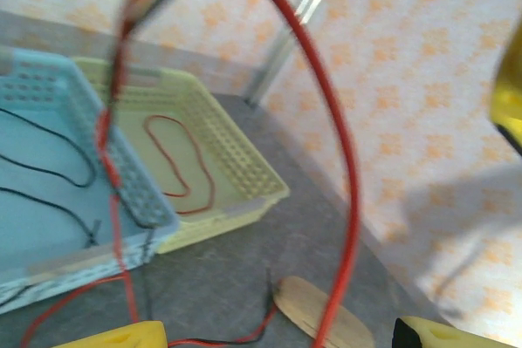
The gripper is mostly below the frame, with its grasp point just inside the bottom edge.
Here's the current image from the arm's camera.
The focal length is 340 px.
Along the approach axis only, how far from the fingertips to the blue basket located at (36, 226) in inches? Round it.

about 10 inches

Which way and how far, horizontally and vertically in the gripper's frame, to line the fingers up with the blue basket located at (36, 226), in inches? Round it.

left by 10 inches, down by 4 inches

